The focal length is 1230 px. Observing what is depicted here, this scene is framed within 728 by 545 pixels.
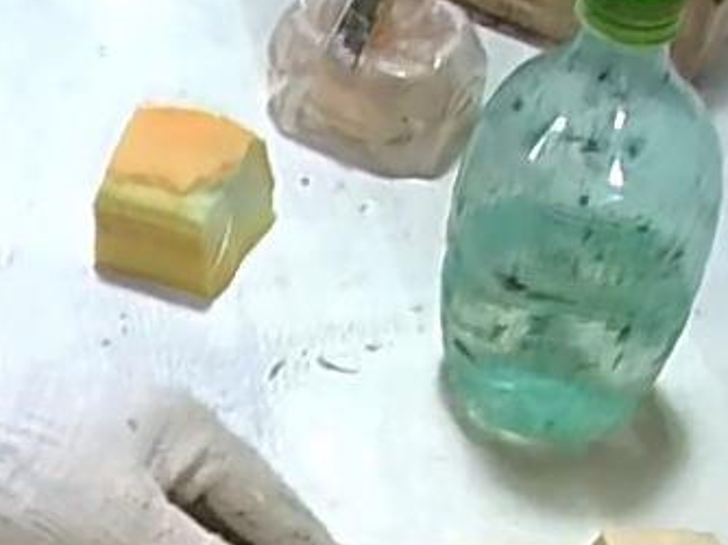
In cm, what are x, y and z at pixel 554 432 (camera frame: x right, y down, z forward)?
(7.5, 6.3, 49.5)

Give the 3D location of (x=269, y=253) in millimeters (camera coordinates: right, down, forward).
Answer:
(-44, -9, 571)

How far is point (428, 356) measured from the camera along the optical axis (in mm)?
527

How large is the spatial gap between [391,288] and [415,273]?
0.013 meters

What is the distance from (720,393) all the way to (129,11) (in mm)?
380

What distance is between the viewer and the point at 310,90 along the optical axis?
596 mm

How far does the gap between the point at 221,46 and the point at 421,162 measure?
0.148m

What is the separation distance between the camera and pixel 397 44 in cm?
58.2

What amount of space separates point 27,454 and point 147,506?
0.122ft

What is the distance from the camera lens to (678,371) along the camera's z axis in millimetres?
525

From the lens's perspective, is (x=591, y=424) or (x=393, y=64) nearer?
(x=591, y=424)

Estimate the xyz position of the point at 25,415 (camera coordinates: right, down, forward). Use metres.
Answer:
(-0.097, 0.041, 0.348)

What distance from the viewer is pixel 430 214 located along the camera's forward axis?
1.889 feet

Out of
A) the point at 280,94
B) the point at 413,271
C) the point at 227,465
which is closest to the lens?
the point at 227,465

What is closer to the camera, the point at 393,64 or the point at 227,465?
the point at 227,465

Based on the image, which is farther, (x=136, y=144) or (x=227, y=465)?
(x=136, y=144)

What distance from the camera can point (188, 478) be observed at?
1.230ft

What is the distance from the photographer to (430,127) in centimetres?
58.8

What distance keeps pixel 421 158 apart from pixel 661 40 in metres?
0.239

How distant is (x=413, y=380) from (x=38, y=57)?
30.8 cm

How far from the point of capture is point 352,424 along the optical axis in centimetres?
49.7

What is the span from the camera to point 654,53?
1.249 feet

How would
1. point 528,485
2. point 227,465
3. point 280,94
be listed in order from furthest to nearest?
1. point 280,94
2. point 528,485
3. point 227,465
